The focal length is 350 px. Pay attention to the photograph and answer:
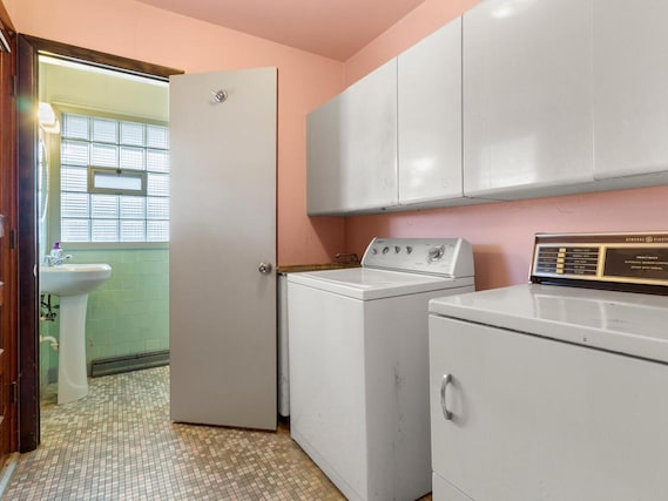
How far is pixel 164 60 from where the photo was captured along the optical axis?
2.03 m

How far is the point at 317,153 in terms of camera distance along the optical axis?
2.27 m

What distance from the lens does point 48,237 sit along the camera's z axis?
8.54 ft

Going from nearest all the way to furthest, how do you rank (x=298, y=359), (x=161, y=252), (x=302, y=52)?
(x=298, y=359) → (x=302, y=52) → (x=161, y=252)

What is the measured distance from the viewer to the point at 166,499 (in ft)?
4.65

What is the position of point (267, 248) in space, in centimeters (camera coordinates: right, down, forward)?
(-39, -1, 202)

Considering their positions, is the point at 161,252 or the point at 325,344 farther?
the point at 161,252

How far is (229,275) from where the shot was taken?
202cm

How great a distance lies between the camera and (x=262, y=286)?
6.64 feet

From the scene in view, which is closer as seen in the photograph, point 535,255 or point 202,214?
point 535,255

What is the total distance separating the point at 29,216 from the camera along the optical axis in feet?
5.55

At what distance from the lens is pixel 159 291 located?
3004 millimetres

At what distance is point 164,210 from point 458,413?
2.93 m

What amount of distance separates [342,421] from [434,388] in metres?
0.54

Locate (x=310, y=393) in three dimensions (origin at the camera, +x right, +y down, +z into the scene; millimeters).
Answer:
(-116, 693, 1683)

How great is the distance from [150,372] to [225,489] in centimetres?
169

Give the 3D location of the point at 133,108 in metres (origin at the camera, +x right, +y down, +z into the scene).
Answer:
(-1.72, -1.21, 2.92)

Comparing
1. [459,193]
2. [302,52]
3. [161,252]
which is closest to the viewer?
[459,193]

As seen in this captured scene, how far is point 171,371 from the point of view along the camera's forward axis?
201 cm

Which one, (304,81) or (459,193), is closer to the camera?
(459,193)

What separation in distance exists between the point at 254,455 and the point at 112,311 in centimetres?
186

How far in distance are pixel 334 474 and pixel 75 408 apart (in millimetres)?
1776

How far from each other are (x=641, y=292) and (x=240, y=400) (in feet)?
6.25
